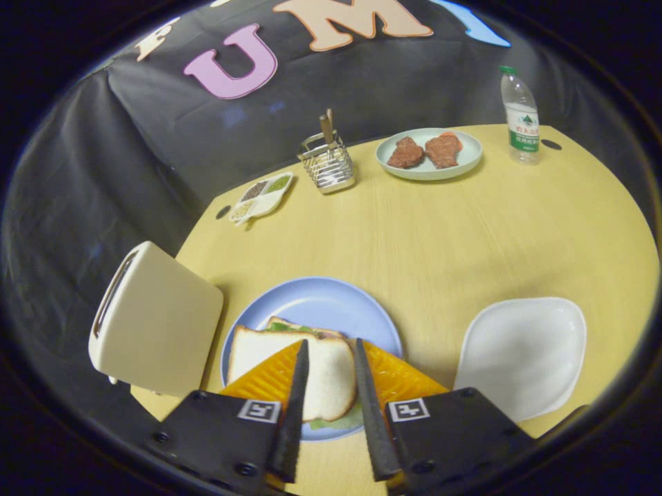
As for point (205, 145) and point (503, 167), the farther away is point (205, 145).
For point (247, 297) versus point (424, 266), closer to the camera is point (424, 266).
The camera's distance to point (347, 273) comes out to 28.4 cm.
The range from the camera to point (207, 320) is 27.0 cm.
The range from the camera to point (247, 99) is 50.7 cm.
